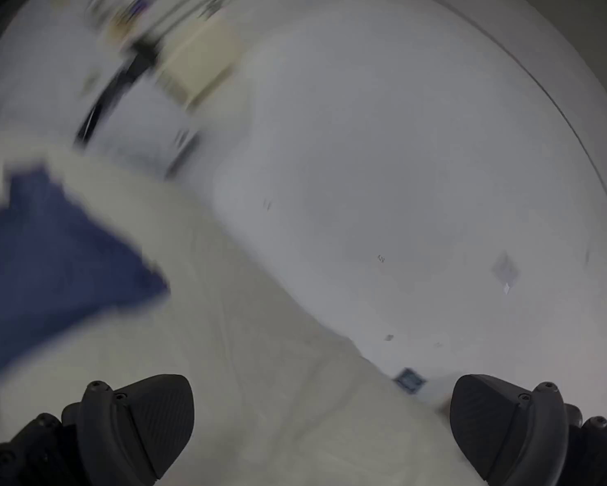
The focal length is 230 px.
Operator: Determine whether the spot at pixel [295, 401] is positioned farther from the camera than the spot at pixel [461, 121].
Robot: No.
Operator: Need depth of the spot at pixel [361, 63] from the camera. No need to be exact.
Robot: I'd estimate 1245 mm.
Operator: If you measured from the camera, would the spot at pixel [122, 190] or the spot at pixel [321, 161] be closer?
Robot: Closer: the spot at pixel [122, 190]
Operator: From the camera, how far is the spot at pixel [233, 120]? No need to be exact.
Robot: Maybe 1353 mm.
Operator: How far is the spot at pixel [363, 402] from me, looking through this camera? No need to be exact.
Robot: 667 mm or so.
